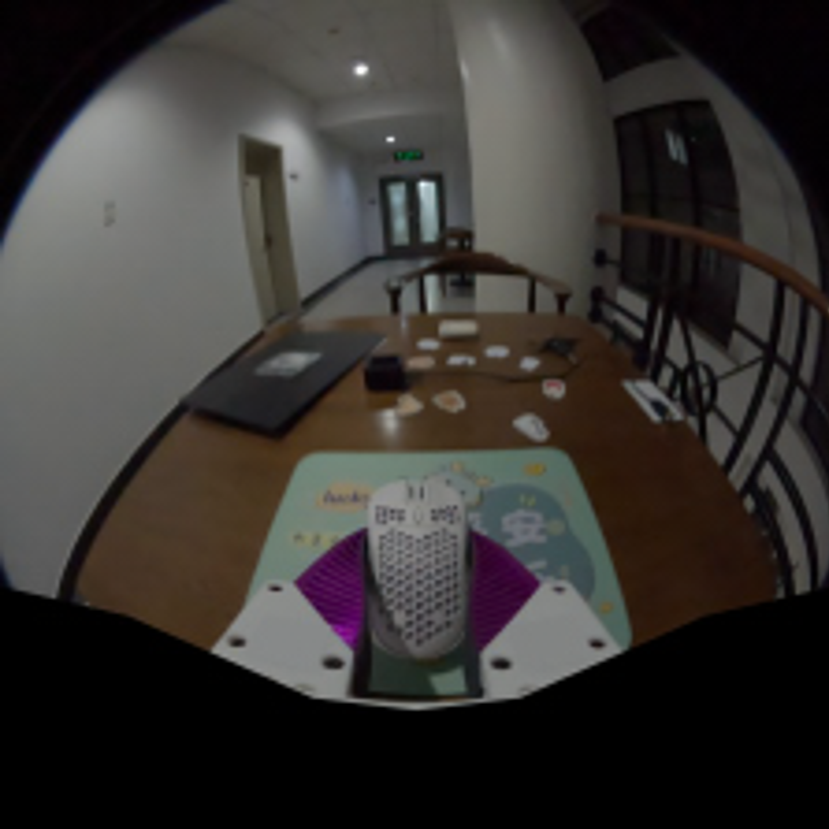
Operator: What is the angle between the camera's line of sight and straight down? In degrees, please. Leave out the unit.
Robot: 55
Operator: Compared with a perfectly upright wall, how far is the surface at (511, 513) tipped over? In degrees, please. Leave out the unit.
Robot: 89
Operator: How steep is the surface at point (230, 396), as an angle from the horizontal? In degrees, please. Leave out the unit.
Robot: 3
